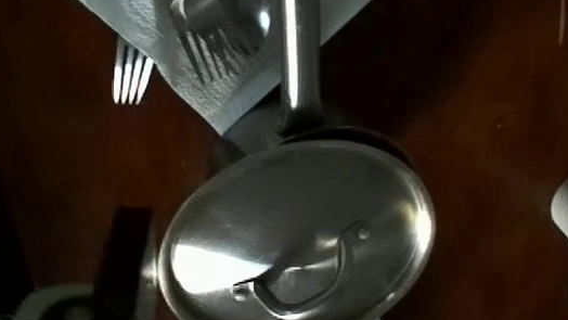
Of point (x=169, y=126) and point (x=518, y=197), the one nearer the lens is point (x=169, y=126).
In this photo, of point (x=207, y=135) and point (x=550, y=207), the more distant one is point (x=550, y=207).
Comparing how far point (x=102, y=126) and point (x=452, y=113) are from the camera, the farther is point (x=452, y=113).
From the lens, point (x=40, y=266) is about 593 mm away.
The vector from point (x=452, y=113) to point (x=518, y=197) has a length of 120 mm.
